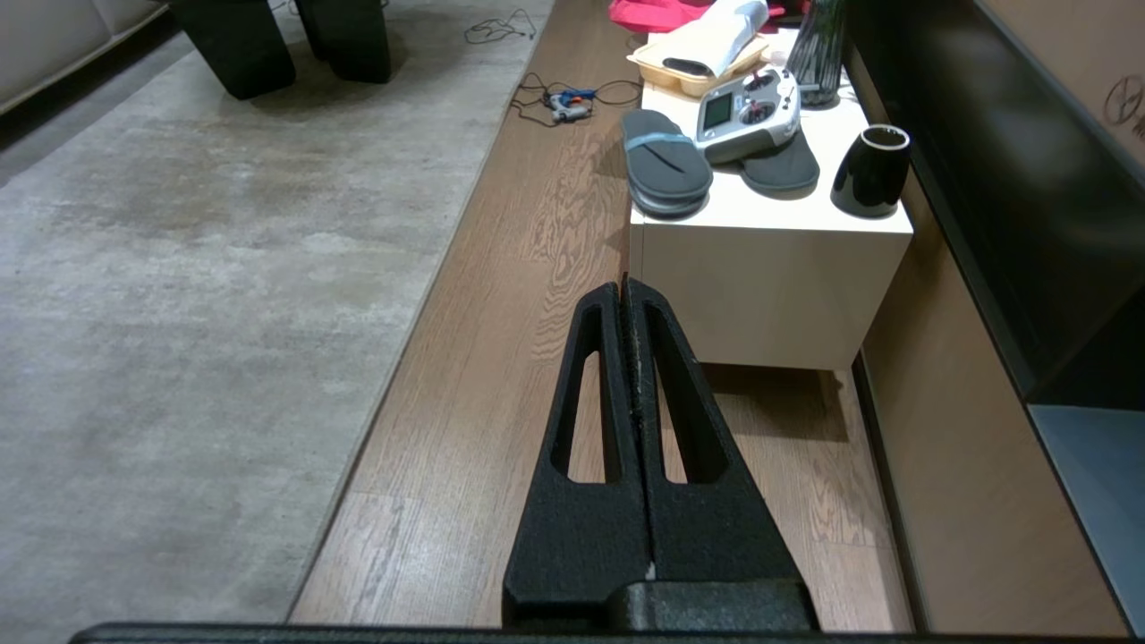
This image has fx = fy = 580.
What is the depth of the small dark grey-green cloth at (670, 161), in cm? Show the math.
Actual span ≈ 11.2 cm
Edge pixels: (627, 167), (704, 158)
Span in the image = √((704 - 627)² + (167 - 158)²) = 78 px
Depth = focal length × actual span / span in the image = 580 × 11.2 / 78 = 83.3 cm
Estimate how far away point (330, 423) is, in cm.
108.6
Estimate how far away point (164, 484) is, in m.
1.020
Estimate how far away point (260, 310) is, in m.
1.311
